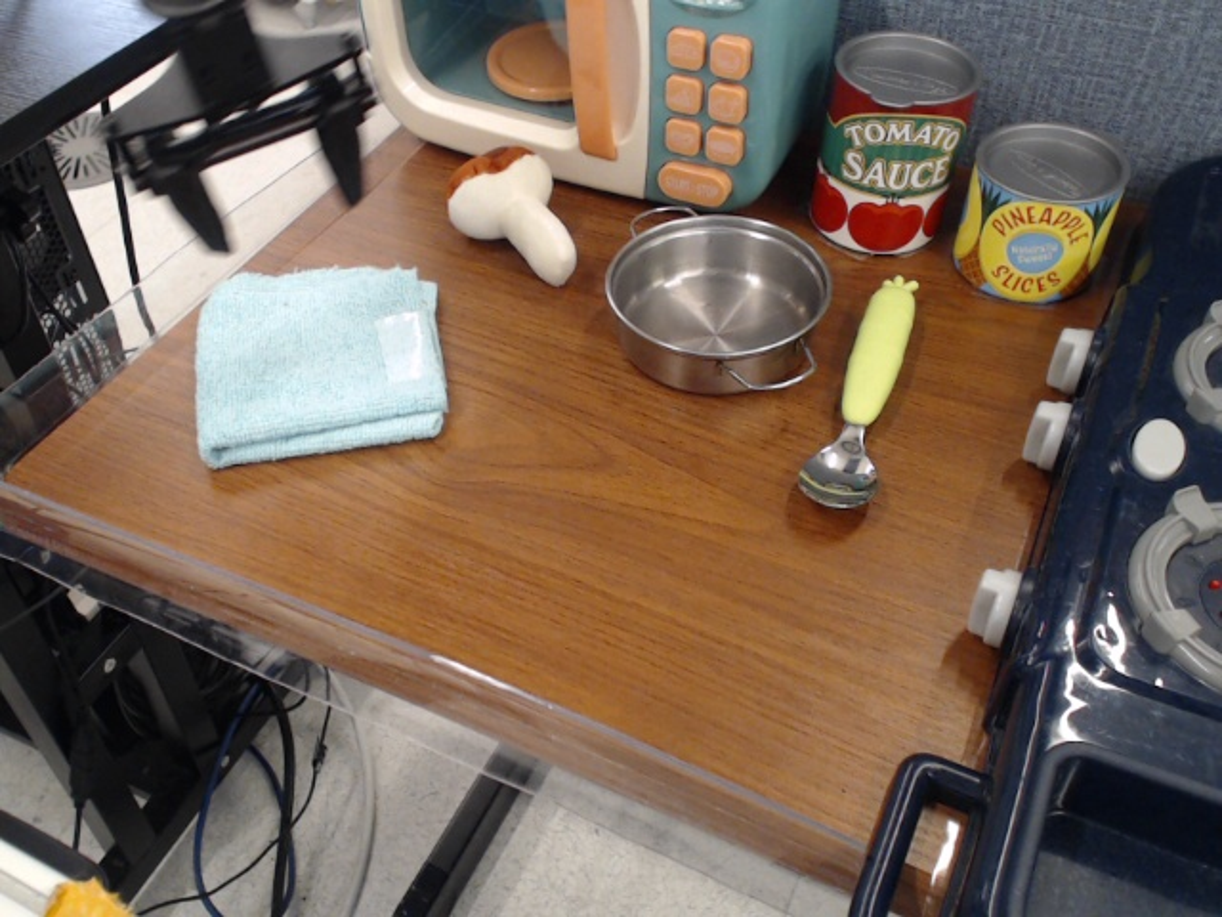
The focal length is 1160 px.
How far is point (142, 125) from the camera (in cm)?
42.1
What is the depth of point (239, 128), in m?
0.444
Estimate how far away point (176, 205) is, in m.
0.444
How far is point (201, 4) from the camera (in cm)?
38.4
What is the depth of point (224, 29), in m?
0.402
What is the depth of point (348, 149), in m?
0.460
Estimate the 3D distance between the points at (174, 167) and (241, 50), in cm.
5.2
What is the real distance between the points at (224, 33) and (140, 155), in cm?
6.5
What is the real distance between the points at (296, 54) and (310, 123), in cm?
2.7
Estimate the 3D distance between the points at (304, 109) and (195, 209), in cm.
5.7
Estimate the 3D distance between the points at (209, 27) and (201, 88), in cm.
2.4
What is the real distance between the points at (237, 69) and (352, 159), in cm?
6.1
